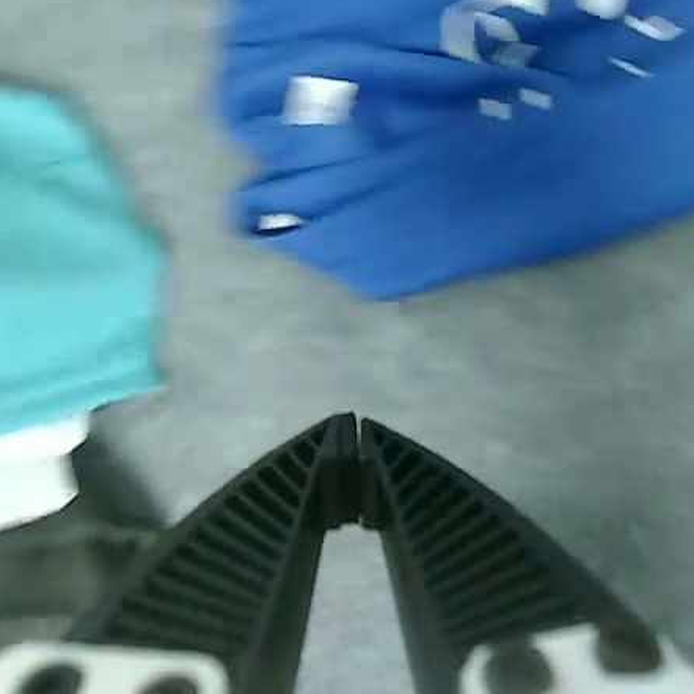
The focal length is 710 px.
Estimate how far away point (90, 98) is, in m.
0.266
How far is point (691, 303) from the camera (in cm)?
24.3
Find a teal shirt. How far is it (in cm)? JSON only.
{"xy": [7, 270], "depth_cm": 22.5}
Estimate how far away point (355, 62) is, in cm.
24.9
